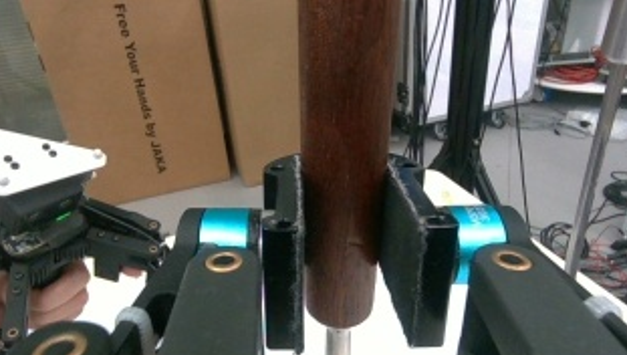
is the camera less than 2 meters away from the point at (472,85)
yes

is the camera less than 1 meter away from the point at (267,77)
no

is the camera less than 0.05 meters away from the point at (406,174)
no

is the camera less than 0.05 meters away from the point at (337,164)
no

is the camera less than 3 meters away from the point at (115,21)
yes

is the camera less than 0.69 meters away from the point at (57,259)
yes

